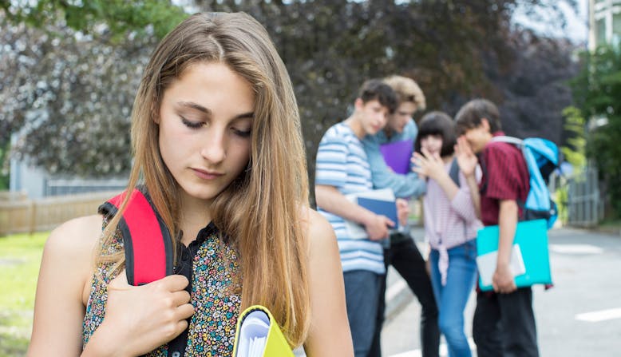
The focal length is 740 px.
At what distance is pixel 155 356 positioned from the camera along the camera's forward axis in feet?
5.07

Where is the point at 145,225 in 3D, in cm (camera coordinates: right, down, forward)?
(-35, 10, 158)

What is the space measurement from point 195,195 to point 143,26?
3.17 metres

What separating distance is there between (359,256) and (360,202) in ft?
1.07

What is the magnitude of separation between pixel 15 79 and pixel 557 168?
573 inches

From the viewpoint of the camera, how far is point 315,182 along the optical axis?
437 cm

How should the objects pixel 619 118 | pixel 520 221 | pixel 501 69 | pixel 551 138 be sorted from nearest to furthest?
1. pixel 520 221
2. pixel 501 69
3. pixel 619 118
4. pixel 551 138

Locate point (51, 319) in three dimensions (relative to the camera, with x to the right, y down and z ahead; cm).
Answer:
(-54, 29, 154)

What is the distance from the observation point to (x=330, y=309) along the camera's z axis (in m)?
1.64

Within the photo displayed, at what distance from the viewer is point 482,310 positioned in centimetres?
451

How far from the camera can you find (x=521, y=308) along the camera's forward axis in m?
4.15

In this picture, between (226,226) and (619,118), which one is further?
(619,118)

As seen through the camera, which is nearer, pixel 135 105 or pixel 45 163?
pixel 135 105

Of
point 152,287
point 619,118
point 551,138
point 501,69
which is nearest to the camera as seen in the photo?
point 152,287

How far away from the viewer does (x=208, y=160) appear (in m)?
1.58

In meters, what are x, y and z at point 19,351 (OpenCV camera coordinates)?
(-2.34, 1.38, 5.95)

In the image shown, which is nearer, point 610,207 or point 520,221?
point 520,221

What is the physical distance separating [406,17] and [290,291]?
11.5 metres

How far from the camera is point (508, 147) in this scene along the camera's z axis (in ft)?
13.9

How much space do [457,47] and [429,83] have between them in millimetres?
831

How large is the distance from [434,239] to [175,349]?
349cm

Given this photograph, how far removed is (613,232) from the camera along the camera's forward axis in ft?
65.4

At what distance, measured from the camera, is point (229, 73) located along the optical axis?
1.58 metres
